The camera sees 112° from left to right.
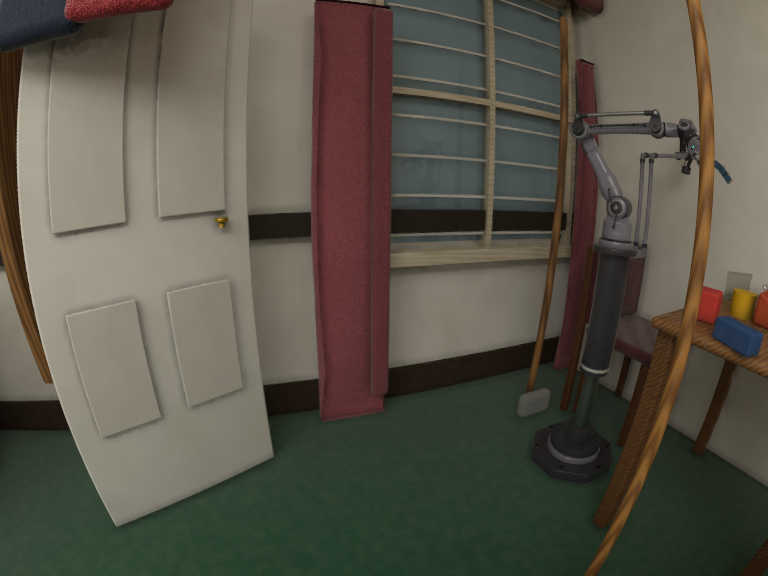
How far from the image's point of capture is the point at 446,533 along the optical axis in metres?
1.111

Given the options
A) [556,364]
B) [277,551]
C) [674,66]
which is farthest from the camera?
[556,364]

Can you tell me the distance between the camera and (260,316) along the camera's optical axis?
1.663 metres

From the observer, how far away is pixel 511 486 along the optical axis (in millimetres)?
1312

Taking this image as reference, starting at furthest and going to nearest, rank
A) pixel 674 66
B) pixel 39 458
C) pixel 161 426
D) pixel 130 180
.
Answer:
pixel 674 66 → pixel 39 458 → pixel 161 426 → pixel 130 180

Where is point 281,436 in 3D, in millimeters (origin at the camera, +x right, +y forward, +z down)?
(-456, 1619, 661)

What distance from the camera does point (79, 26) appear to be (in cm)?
55.6

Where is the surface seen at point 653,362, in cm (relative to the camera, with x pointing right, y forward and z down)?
(74.4, 89.1, 20.6)

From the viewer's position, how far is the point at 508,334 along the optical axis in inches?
85.76

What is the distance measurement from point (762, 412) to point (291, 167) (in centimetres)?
230.8

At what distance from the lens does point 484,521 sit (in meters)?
1.152

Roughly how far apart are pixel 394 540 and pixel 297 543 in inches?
12.37

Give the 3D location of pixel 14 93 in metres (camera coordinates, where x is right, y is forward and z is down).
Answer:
(-1.144, 0.714, -0.602)

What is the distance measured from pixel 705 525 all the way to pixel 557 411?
0.969 metres

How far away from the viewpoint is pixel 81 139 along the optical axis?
0.752 m

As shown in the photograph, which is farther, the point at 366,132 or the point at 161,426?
the point at 366,132

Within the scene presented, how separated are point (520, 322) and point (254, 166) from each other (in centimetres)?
165.3

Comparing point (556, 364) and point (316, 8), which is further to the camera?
point (556, 364)

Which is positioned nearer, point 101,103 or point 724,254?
point 101,103

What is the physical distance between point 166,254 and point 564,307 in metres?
2.195

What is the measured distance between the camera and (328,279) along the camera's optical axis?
1.578m

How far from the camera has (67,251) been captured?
79.8 cm

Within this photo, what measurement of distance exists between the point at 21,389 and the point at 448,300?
2.267 meters
